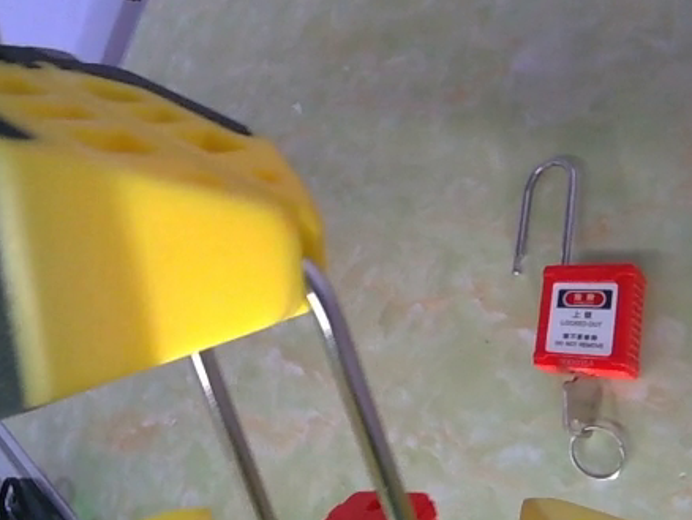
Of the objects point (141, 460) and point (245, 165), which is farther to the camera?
point (141, 460)

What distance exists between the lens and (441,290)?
325mm

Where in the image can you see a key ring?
(597, 451)

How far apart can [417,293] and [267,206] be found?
260 mm

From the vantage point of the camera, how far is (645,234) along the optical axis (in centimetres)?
26.6

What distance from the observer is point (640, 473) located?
239 mm

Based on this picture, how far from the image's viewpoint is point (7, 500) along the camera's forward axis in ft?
1.79

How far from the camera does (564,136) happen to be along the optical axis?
0.30 m

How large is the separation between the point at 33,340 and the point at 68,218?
0.02 metres

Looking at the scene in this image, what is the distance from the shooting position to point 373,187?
37.7cm

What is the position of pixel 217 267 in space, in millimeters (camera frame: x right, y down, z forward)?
(-16, 1, 79)

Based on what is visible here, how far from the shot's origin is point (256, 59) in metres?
0.50

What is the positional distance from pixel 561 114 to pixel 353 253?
140 millimetres

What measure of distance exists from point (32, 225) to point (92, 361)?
0.02 metres

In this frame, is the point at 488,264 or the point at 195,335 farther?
the point at 488,264

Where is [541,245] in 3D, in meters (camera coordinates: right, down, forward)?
(0.094, -0.007, 0.295)

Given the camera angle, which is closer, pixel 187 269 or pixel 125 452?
pixel 187 269

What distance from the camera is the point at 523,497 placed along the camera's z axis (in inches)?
10.49
